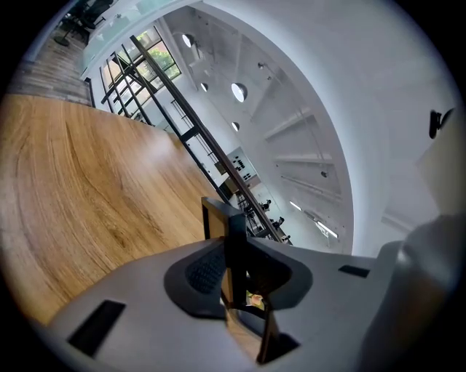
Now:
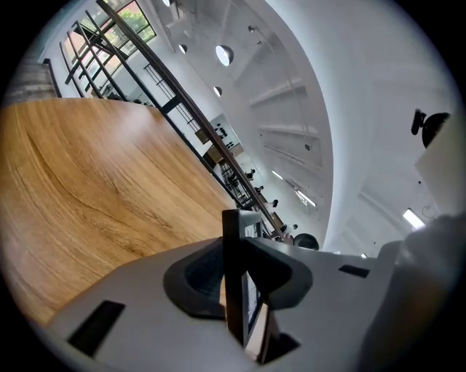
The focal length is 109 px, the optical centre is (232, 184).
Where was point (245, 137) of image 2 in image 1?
[262, 168]
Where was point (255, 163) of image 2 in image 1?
[272, 193]
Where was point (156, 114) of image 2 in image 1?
[176, 140]
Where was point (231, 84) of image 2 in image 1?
[248, 120]
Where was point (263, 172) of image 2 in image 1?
[281, 203]
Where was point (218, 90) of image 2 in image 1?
[235, 125]
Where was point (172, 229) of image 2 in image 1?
[163, 234]
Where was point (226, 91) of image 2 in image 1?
[243, 126]
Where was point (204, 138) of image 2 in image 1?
[222, 169]
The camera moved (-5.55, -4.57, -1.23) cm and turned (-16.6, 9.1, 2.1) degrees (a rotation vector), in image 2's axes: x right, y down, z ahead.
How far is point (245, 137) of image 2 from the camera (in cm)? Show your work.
In image 1: (262, 168)
Lens distortion: small
Corrected for the turn = (262, 168) rotated by (16.6, -9.1, -2.1) degrees = (245, 133)
Parallax in y = 133 − 137 = -4 px, too small to triangulate
Depth ≈ 589.1 cm
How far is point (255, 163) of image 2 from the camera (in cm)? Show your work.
In image 1: (272, 193)
Lens distortion: small
Corrected for the turn = (272, 193) rotated by (16.6, -9.1, -2.1) degrees = (253, 160)
Parallax in y = 160 − 163 = -3 px, too small to triangulate
Depth ≈ 664.3 cm
